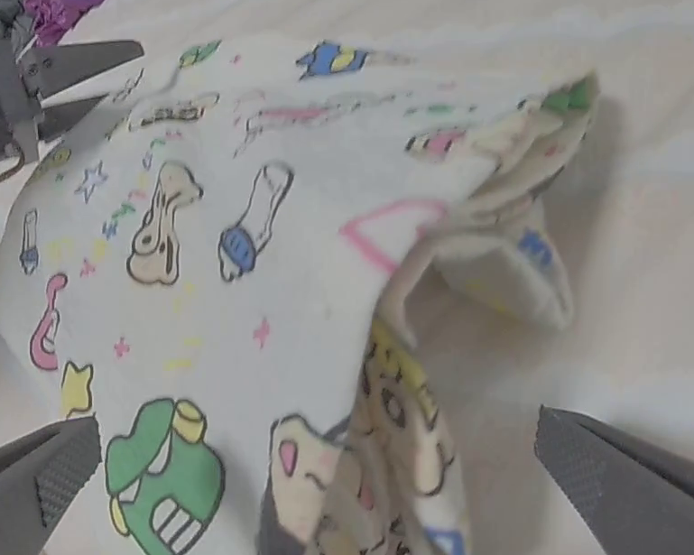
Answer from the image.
Q1. What depth does the camera see the spot at pixel 642,74 at?
A1. Approximately 15.1 cm.

Q2. What depth does the camera see the spot at pixel 130,8 at?
A2. Approximately 44.9 cm.

Q3. What depth does the camera see the spot at pixel 557,496 at?
A3. Approximately 11.7 cm.

